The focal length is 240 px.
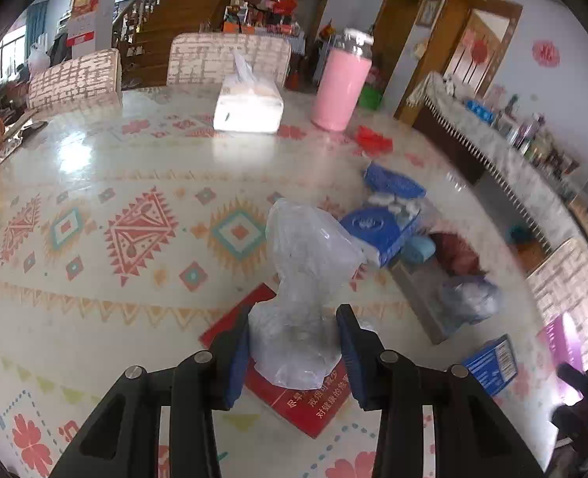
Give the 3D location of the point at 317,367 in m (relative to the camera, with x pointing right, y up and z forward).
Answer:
(0.010, -0.056, 0.095)

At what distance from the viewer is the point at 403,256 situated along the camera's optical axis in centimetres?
20.4

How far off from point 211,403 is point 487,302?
0.182m

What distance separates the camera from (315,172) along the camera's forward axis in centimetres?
29.2

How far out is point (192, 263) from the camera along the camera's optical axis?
0.176 m

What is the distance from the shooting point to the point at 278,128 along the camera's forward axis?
35.2 cm

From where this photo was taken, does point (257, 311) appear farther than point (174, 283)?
No

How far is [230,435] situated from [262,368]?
0.210ft

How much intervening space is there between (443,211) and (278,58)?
713 millimetres

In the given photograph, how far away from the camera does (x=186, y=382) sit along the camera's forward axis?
5.9 centimetres

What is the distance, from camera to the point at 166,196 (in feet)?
0.698

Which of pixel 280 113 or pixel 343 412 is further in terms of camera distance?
pixel 280 113

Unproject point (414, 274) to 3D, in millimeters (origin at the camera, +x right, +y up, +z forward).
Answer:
(109, -31, 197)

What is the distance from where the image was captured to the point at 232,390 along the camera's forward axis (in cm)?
6.6

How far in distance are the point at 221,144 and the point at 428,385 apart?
1.047ft

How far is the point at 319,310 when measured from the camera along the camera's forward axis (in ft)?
0.353
